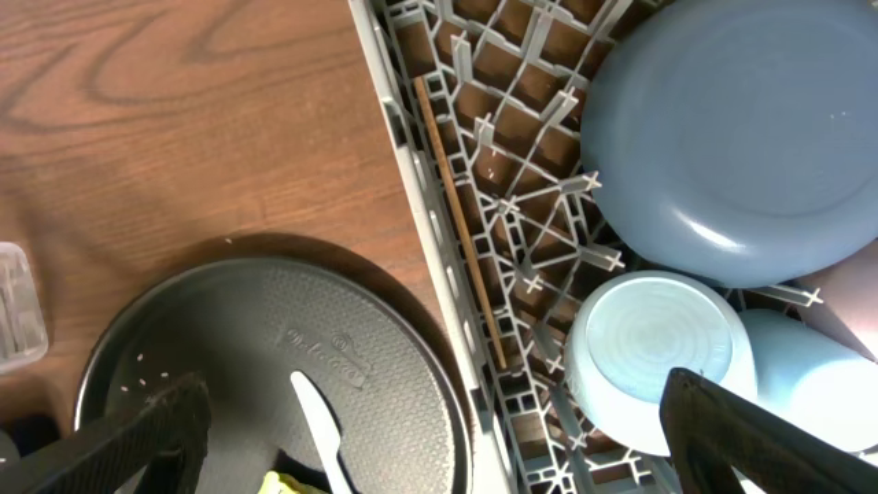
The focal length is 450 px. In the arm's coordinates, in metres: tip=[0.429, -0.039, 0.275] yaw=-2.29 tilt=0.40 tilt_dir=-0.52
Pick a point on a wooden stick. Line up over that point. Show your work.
Wooden stick: at (463, 232)
Where the gripper would land: (463, 282)
Error right in the image ≈ -0.001 m
Error up in the image ≈ 0.035 m
Image right, in the arm's axes = (cos(yaw), sin(yaw)) = (cos(-2.29), sin(-2.29)) = (-0.659, -0.752)
Image up, in the arm's axes = (-sin(yaw), cos(yaw)) = (0.752, -0.659)
Move = error right * image right + error up * image up = -0.001 * (-0.659, -0.752) + 0.035 * (0.752, -0.659) = (0.027, -0.022) m
Goal = tip + move = (0.429, -0.039) + (0.027, -0.022) = (0.456, -0.061) m
Distance to move = sqrt(0.027^2 + (-0.022)^2) = 0.035 m
Lined up already (within 0.02 m)? 0.035 >= 0.02, so no
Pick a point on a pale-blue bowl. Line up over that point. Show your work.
Pale-blue bowl: at (659, 358)
Where the gripper would land: (463, 282)
Error right in the image ≈ 0.121 m
Error up in the image ≈ -0.041 m
Image right, in the arm's axes = (cos(yaw), sin(yaw)) = (cos(-2.29), sin(-2.29)) = (-0.659, -0.752)
Image up, in the arm's axes = (-sin(yaw), cos(yaw)) = (0.752, -0.659)
Move = error right * image right + error up * image up = 0.121 * (-0.659, -0.752) + (-0.041) * (0.752, -0.659) = (-0.111, -0.064) m
Goal = tip + move = (0.429, -0.039) + (-0.111, -0.064) = (0.318, -0.103) m
Distance to move = sqrt((-0.111)^2 + (-0.064)^2) = 0.128 m
Lined up already (within 0.02 m)? 0.128 >= 0.02, so no
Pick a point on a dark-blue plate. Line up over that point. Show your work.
Dark-blue plate: at (741, 137)
Where the gripper would land: (463, 282)
Error right in the image ≈ 0.160 m
Error up in the image ≈ 0.091 m
Image right, in the arm's axes = (cos(yaw), sin(yaw)) = (cos(-2.29), sin(-2.29)) = (-0.659, -0.752)
Image up, in the arm's axes = (-sin(yaw), cos(yaw)) = (0.752, -0.659)
Move = error right * image right + error up * image up = 0.160 * (-0.659, -0.752) + 0.091 * (0.752, -0.659) = (-0.037, -0.180) m
Goal = tip + move = (0.429, -0.039) + (-0.037, -0.180) = (0.392, -0.219) m
Distance to move = sqrt((-0.037)^2 + (-0.180)^2) = 0.184 m
Lined up already (within 0.02 m)? 0.184 >= 0.02, so no
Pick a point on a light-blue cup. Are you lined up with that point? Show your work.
Light-blue cup: at (823, 384)
Where the gripper would land: (463, 282)
Error right in the image ≈ 0.213 m
Error up in the image ≈ -0.052 m
Image right, in the arm's axes = (cos(yaw), sin(yaw)) = (cos(-2.29), sin(-2.29)) = (-0.659, -0.752)
Image up, in the arm's axes = (-sin(yaw), cos(yaw)) = (0.752, -0.659)
Move = error right * image right + error up * image up = 0.213 * (-0.659, -0.752) + (-0.052) * (0.752, -0.659) = (-0.179, -0.126) m
Goal = tip + move = (0.429, -0.039) + (-0.179, -0.126) = (0.250, -0.165) m
Distance to move = sqrt((-0.179)^2 + (-0.126)^2) = 0.219 m
Lined up (within 0.02 m)? 0.219 >= 0.02, so no
